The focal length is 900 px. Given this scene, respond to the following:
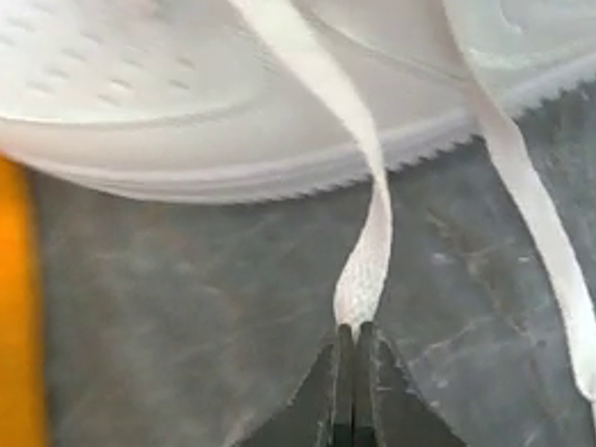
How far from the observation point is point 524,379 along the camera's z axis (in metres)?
0.23

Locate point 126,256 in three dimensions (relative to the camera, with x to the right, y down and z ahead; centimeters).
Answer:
(-4.9, 1.0, 26.1)

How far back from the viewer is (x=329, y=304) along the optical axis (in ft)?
0.79

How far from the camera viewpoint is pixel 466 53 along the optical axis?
0.547ft

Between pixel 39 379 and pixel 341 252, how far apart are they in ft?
0.33

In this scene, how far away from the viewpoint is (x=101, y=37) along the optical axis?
194 mm

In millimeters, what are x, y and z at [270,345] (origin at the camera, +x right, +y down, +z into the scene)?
(-7, 34, 248)

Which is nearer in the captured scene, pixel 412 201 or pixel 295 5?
pixel 295 5

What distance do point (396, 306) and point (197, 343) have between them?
59 mm

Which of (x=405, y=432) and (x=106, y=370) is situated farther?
(x=106, y=370)

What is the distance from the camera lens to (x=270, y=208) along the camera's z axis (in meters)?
0.25

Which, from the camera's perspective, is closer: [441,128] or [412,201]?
[441,128]

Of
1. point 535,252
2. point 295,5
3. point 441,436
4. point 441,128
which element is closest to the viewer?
point 441,436

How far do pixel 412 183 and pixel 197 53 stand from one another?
0.07 metres

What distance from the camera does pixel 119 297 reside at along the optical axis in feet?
0.86

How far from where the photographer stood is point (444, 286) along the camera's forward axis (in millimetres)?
231

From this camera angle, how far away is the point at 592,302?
218 millimetres

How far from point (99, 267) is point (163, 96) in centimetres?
8.2

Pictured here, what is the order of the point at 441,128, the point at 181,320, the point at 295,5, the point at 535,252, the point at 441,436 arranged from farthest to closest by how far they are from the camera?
the point at 181,320 > the point at 535,252 > the point at 441,128 > the point at 295,5 > the point at 441,436

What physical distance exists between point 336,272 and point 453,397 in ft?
0.15

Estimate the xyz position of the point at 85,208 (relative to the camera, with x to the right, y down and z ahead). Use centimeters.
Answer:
(-6.1, -0.4, 26.5)

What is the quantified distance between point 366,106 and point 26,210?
0.12 m

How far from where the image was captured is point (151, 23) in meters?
0.18
